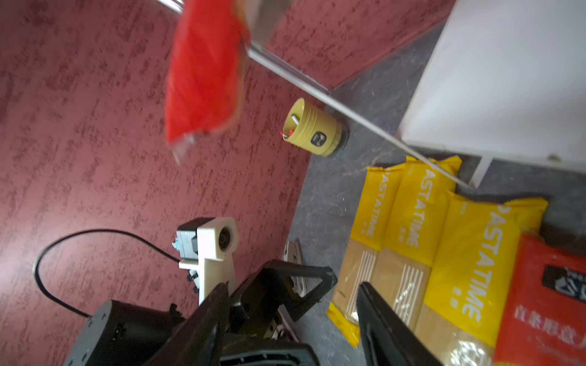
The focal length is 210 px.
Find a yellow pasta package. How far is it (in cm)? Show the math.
Position in the image: (383, 178)
Edge pixels: (364, 243), (385, 168)
Size in pixels = √((385 − 364)² + (243 − 168)²) = 78 px
Physical size ≈ 14.3 cm
Distance = focal length × physical size ÷ size in pixels = 210 × 14.3 ÷ 78 = 38.5 cm
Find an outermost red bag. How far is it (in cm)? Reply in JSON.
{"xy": [204, 83], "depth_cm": 7.4}
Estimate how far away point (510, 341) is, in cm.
19.3
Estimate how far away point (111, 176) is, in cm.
56.9
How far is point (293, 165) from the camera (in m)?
0.794
